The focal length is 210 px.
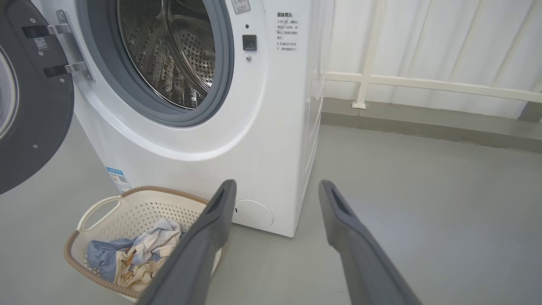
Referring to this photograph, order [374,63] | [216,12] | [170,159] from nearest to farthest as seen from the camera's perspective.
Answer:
[216,12], [170,159], [374,63]

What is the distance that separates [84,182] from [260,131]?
30.19 inches

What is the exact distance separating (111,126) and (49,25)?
0.715 ft

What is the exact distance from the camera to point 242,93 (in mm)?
358

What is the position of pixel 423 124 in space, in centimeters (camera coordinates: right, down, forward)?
(73.3, -12.8, 96.8)

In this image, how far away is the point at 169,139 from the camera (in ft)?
1.569

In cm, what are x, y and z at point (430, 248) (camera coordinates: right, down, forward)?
(40.5, 24.1, 50.5)

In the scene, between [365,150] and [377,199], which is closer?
[377,199]

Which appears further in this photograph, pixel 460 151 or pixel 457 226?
pixel 460 151

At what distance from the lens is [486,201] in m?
0.629

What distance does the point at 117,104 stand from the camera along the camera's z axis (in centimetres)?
46.7

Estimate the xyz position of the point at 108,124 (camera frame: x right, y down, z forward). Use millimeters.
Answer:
(-376, -64, 484)

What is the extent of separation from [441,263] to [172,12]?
98.9 cm

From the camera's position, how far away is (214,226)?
71mm

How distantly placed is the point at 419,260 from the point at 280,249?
13.05 inches

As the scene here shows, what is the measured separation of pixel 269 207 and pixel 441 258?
1.426 feet

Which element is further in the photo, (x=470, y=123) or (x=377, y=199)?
(x=470, y=123)

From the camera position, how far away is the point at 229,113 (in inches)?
15.35

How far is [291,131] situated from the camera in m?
0.350

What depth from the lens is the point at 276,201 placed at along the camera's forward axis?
0.455 meters

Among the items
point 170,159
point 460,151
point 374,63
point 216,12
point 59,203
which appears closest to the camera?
point 216,12

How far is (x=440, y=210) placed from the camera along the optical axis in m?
0.606

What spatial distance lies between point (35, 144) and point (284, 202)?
51.2 cm
